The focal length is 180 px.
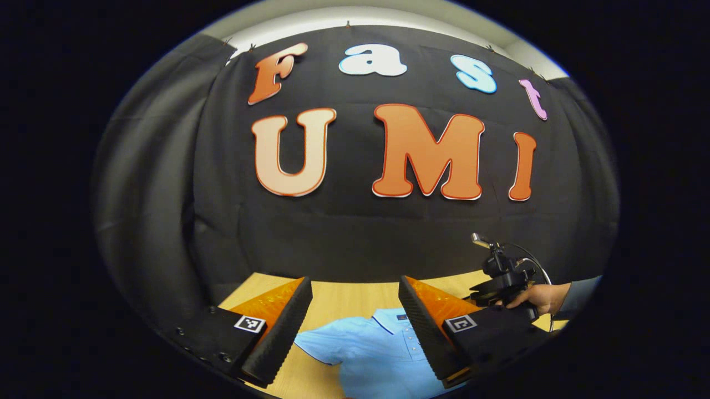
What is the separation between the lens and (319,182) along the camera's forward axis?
0.555 meters

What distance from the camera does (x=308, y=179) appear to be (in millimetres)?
556

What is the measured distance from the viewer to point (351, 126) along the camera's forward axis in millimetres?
498

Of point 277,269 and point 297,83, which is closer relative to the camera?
point 297,83

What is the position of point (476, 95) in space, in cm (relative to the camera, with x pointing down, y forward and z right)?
(-45.2, 40.9, 45.1)

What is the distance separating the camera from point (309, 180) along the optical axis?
21.91 inches

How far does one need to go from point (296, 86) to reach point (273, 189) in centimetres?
43.4

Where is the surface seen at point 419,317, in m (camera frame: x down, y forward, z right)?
(0.084, 0.087, 0.042)

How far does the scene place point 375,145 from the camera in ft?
1.665

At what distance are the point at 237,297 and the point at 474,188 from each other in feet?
3.159

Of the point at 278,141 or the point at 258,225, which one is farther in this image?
the point at 258,225

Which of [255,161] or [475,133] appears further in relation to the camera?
[255,161]

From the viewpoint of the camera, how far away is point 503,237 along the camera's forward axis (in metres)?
0.517

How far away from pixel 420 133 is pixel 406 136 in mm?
45

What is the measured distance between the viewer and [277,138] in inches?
20.85

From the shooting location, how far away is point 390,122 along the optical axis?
479mm

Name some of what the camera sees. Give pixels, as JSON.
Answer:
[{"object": "shirt", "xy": [377, 349]}]

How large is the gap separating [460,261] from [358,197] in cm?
53.2
